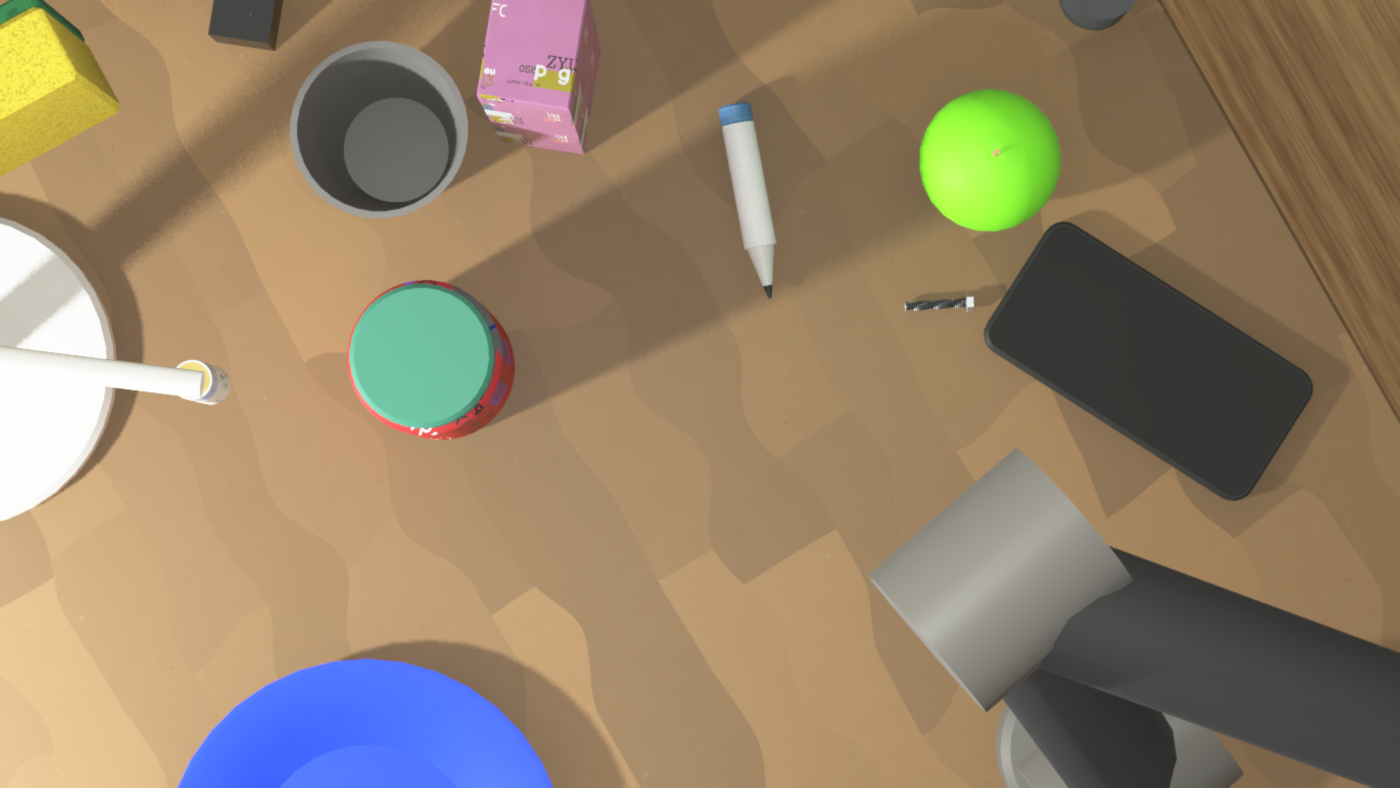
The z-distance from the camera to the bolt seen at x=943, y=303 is one hundred sixty-four centimetres.
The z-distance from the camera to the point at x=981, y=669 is one hundred twenty-three centimetres.
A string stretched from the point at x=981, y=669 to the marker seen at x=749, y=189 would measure forty-five centimetres.
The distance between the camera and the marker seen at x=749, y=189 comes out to one hundred sixty-three centimetres.
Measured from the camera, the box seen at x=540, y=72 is one hundred forty-six centimetres away.
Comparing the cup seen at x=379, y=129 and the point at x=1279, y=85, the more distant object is the point at x=1279, y=85.
